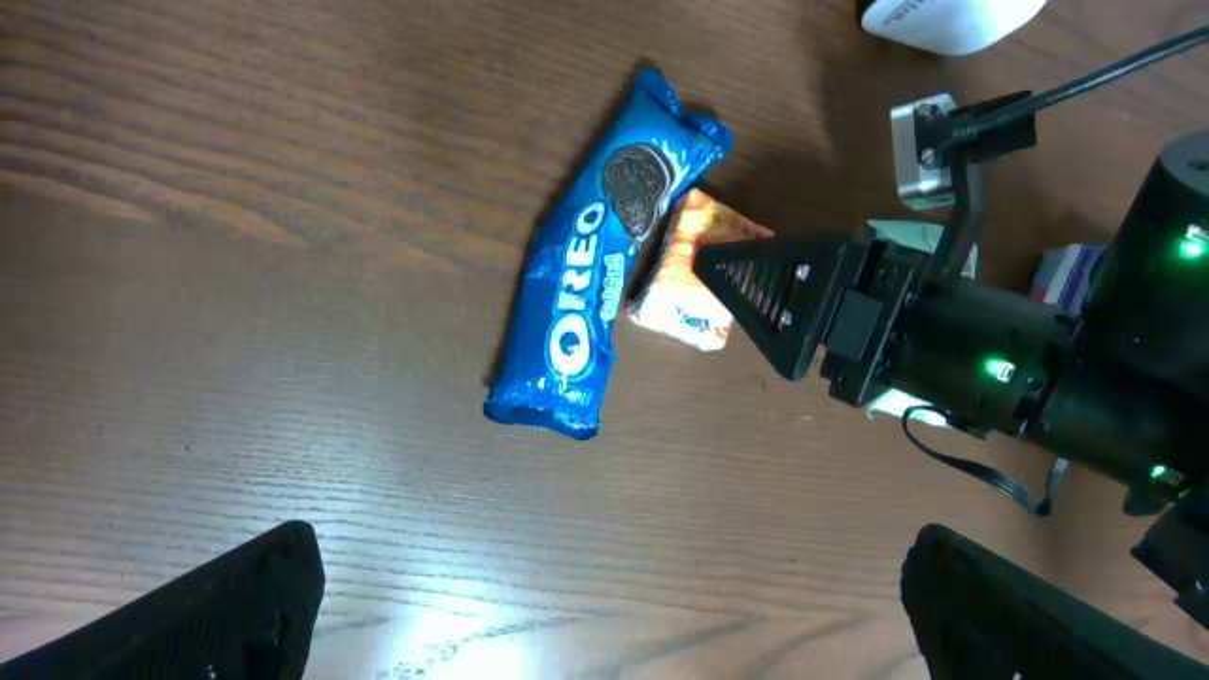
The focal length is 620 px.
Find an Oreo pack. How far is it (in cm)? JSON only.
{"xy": [577, 312], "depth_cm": 29.8}
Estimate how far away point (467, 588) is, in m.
0.33
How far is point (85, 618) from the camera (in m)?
0.28
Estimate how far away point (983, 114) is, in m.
0.24
